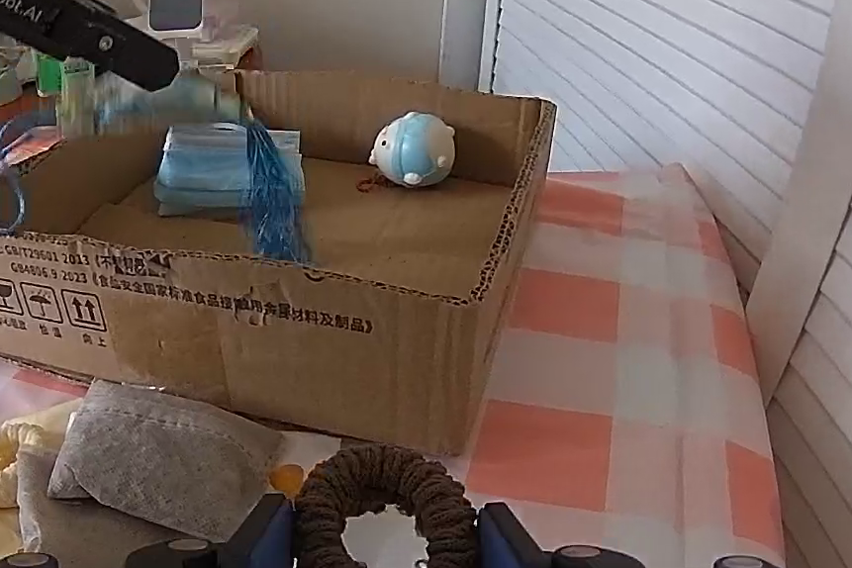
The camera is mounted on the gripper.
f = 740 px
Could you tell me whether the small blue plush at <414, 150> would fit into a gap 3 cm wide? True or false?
False
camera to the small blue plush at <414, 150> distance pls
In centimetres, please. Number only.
42.7
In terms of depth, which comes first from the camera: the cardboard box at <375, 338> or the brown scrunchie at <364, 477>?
brown scrunchie
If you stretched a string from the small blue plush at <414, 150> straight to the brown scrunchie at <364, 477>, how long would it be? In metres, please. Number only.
0.316
